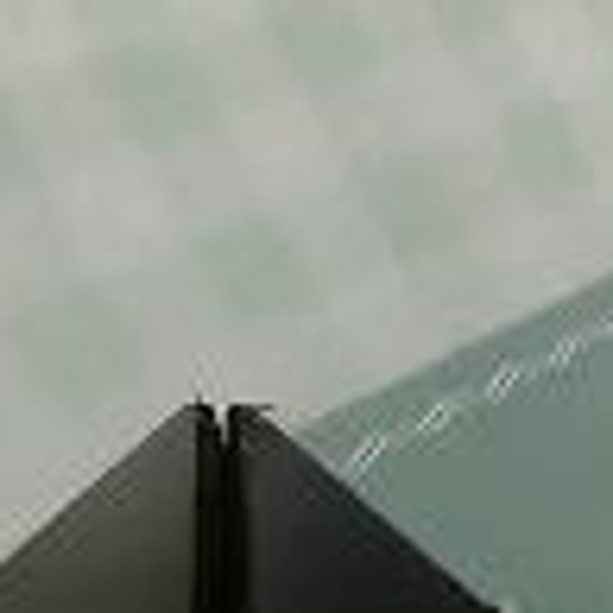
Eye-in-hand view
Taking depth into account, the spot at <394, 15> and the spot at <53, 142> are 6 inches apart.
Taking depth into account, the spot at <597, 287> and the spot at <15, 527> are 10 inches apart.
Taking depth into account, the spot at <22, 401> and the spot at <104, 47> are 5 inches apart.
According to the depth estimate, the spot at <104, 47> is 21 inches from the camera.
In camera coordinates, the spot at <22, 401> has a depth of 19 inches.
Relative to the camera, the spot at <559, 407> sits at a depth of 23 inches.
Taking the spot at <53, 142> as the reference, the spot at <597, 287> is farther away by 4 inches.
